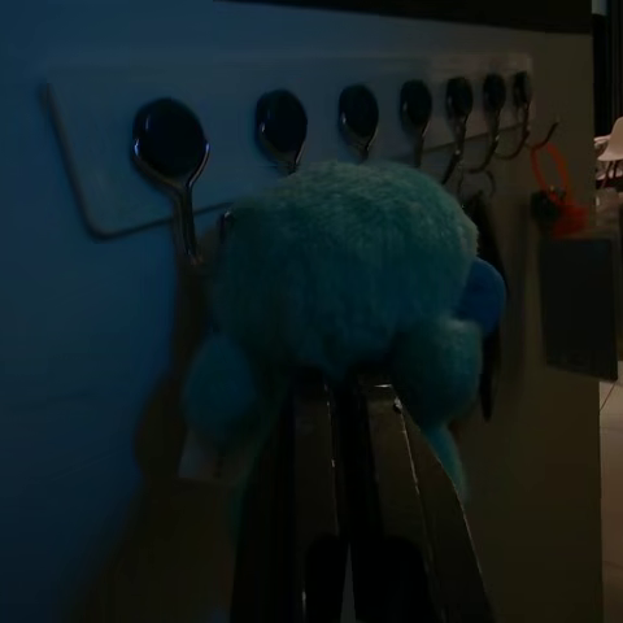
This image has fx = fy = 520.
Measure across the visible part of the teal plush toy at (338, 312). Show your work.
Real span: about 6.2 cm
Edge pixels: (210, 286), (480, 342)
Apparent span = sqrt((480 - 210)^2 + (342 - 286)^2) = 276 px
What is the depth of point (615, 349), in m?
0.28
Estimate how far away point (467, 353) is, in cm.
10.8
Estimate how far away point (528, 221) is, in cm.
32.7
